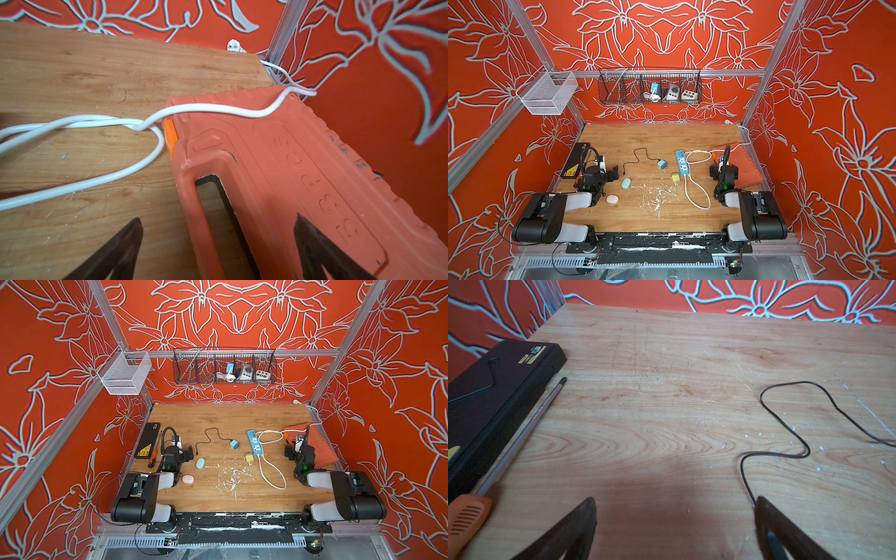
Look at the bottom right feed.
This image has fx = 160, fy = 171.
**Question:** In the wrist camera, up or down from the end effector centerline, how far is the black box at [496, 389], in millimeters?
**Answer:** up: 30mm

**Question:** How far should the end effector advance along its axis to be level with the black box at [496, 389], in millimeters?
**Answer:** about 117mm

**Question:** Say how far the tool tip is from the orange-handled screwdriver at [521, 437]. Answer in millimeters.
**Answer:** about 186mm

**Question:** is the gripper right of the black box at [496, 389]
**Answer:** yes

